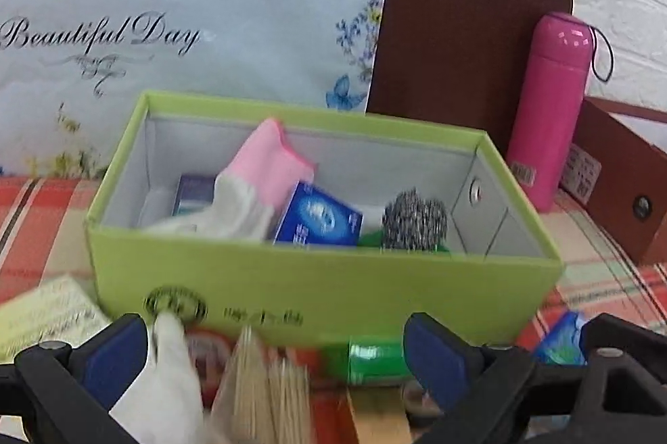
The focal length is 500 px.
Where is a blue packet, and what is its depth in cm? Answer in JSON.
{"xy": [316, 217], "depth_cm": 35.1}
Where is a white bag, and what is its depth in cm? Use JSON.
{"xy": [164, 390], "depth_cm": 21.3}
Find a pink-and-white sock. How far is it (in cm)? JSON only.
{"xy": [258, 180], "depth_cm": 36.2}
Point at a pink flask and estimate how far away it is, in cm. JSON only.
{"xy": [549, 109], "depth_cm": 42.3}
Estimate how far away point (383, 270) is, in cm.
26.0
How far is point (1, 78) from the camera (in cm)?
38.3
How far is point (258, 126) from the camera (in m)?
0.383
